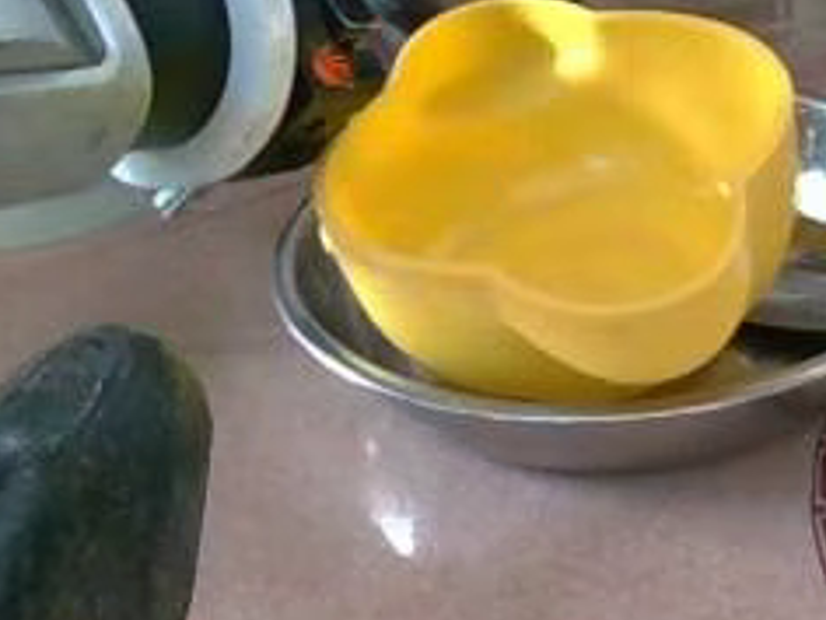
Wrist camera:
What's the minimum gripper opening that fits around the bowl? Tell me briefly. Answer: Just about 10.5 centimetres.
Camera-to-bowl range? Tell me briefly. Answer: About 35.4 centimetres from the camera.
